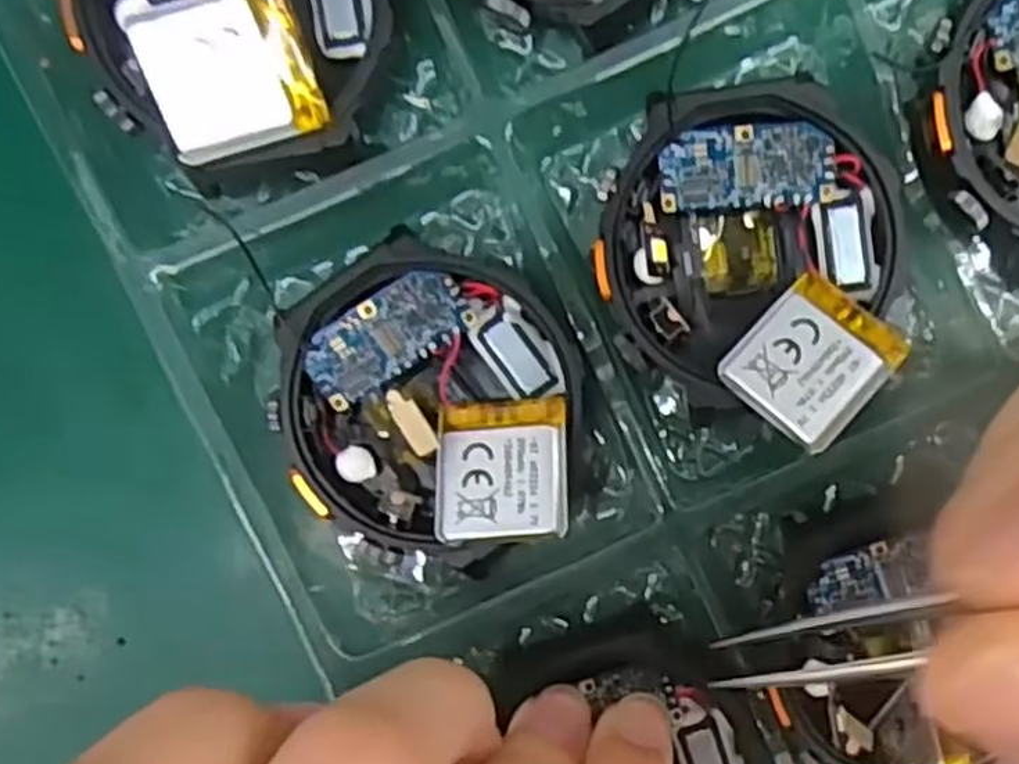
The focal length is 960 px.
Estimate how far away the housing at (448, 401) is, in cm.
15.6
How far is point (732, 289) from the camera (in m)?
0.145
